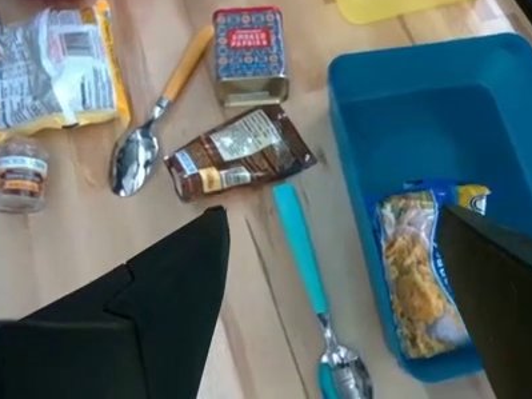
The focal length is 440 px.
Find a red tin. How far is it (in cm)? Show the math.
Pixel: (246, 52)
Opposite edges: (243, 8), (251, 104)
Span in the image = sqrt((251 - 243)^2 + (104 - 8)^2) = 96 px
Actual span ≈ 8.9 cm
Distance = focal length * actual span / span in the image = 440 * 8.9 / 96 = 40.8 cm
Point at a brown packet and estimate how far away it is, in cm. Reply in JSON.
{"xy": [239, 158], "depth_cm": 38.1}
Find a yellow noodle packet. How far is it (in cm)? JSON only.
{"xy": [420, 272], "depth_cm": 33.4}
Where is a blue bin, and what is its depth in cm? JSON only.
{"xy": [439, 119], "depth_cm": 42.3}
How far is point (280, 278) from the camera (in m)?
0.360
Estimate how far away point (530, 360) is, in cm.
7.9
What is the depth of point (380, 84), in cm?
41.3
